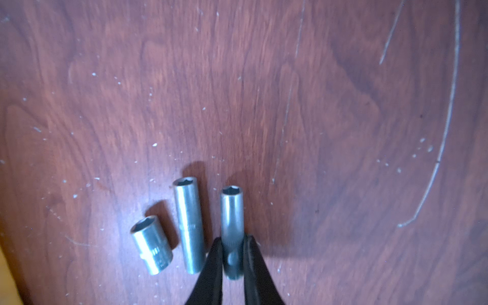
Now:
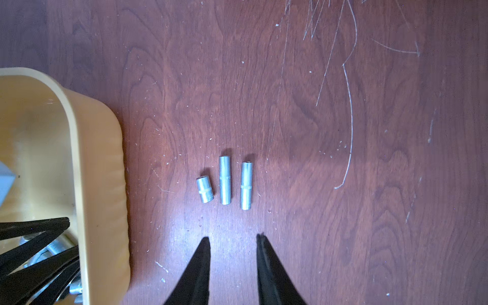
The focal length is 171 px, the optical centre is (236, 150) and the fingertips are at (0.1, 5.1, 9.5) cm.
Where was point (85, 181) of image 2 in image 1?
out of view
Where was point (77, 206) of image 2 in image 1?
out of view
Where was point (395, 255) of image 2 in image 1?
out of view
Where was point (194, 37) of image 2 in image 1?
out of view
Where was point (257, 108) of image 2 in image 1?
[250, 73]
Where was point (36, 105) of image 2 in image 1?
out of view
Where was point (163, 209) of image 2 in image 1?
[85, 274]
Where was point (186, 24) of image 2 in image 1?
out of view
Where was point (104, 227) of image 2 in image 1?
out of view
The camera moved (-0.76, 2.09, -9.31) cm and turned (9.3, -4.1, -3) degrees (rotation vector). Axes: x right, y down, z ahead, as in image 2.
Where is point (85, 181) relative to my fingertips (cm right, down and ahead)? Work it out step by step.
Match in image 1: out of view, so can't triangulate
Estimated depth ~ 13.0 cm
Right of the camera ~ -11.5 cm
Down from the camera ~ 2.2 cm
Offset = (right, down, depth) - fingertips = (-11.5, 2.2, 13.0) - (0.1, 5.1, 9.5) = (-11.6, -2.9, 3.5) cm
Between the fingers? no
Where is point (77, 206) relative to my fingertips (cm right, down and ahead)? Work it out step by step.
Match in image 1: out of view, so can't triangulate
Estimated depth ~ 12.7 cm
Right of the camera ~ -11.9 cm
Down from the camera ~ 3.9 cm
Offset = (right, down, depth) - fingertips = (-11.9, 3.9, 12.7) - (0.1, 5.1, 9.5) = (-12.0, -1.2, 3.2) cm
Between the fingers? no
